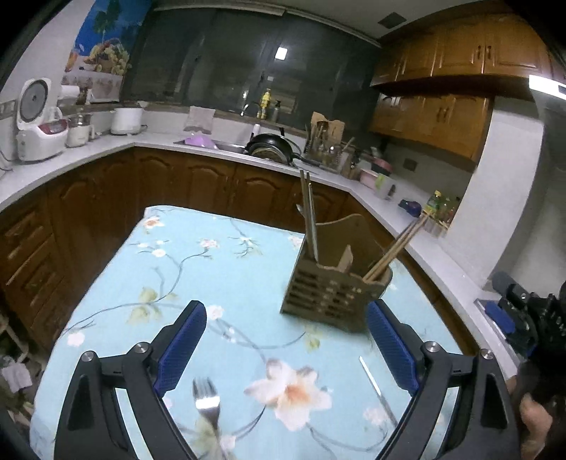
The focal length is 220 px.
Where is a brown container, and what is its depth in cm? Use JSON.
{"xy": [325, 294], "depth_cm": 34.7}
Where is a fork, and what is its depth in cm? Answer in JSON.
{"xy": [207, 400], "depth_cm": 21.4}
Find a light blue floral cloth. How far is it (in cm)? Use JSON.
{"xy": [295, 390], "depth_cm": 26.0}
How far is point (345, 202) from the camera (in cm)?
142.9
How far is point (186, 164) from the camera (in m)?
1.205
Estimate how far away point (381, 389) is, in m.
0.278
